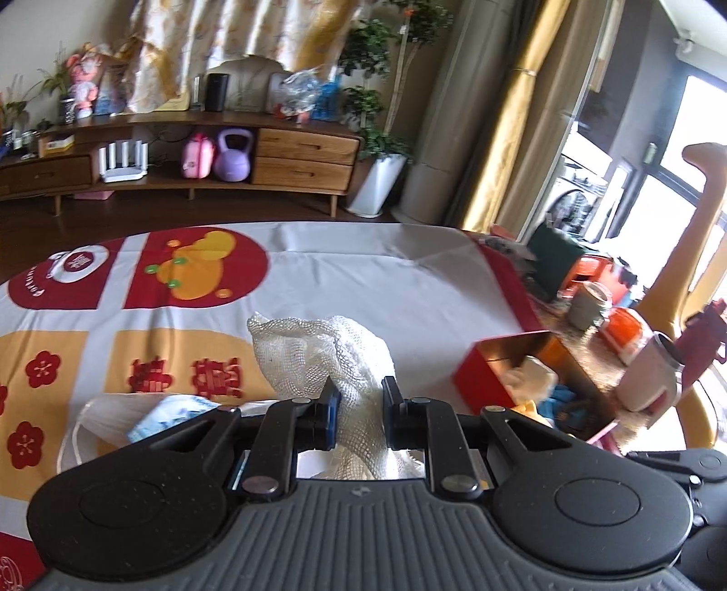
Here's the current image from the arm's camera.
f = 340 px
Question: How far does the white gauze cloth @ [317, 358] lie from the point of view of this shot? In cm, please.
Answer: Around 13 cm

Question: Depth estimate for pixel [563, 128], please. In cm, please.
Answer: Around 140 cm

Question: Give me the range from the camera to pixel [125, 186]. In cm, please.
Answer: Around 131 cm

Question: Estimate, in the real 3D scene, the distance from pixel [357, 278] to the white gauze cloth @ [317, 358]. In cm, please.
Answer: Around 43 cm

Question: Taking 80 cm as the threshold, is pixel [184, 172] beyond it from the camera?
Answer: Yes

Question: pixel [357, 278] vs pixel [365, 437], which is further away
Answer: Pixel [357, 278]

Question: Along the viewing direction, how far away is pixel [122, 165]? In cm, please.
Answer: Around 135 cm

